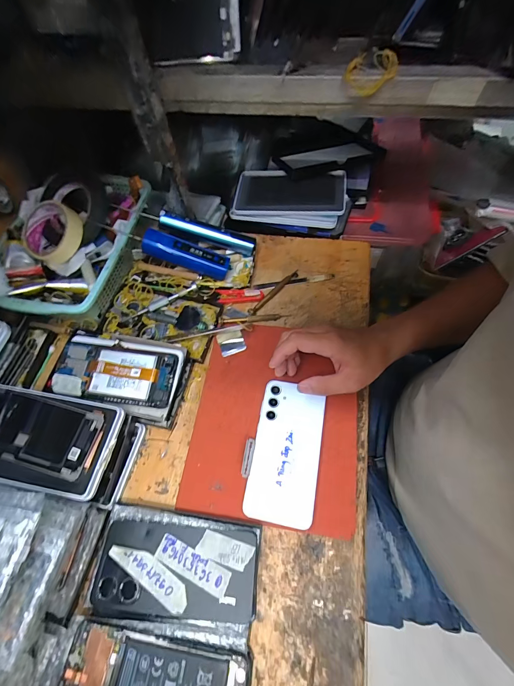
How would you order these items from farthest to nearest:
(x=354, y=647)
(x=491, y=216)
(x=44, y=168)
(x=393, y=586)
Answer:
(x=491, y=216)
(x=44, y=168)
(x=393, y=586)
(x=354, y=647)

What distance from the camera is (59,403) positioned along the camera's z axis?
36.2 cm

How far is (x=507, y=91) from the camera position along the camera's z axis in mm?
298

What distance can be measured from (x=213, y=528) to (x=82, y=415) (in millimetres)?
194

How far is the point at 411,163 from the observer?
0.599m

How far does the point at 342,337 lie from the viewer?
354 mm

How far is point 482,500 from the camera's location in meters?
0.278

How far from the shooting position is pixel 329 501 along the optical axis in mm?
340

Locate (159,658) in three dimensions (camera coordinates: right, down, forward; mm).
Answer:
(-87, 282, 278)

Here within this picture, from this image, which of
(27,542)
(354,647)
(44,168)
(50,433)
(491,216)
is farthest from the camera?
(491,216)

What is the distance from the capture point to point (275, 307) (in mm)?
469

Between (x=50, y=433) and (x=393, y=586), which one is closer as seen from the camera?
(x=50, y=433)

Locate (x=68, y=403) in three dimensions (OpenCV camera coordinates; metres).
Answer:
(-0.220, 0.070, 0.362)

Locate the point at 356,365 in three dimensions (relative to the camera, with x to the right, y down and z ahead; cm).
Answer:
(11.3, 2.6, 35.3)

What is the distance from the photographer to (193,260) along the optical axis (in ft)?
1.511

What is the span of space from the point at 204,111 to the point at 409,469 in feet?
1.624

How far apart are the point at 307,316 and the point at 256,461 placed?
0.215 metres

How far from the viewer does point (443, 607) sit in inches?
15.70

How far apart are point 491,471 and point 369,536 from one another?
0.222 meters

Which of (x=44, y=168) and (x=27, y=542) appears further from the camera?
(x=44, y=168)

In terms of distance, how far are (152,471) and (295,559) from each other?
0.190 meters

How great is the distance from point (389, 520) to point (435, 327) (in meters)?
0.281
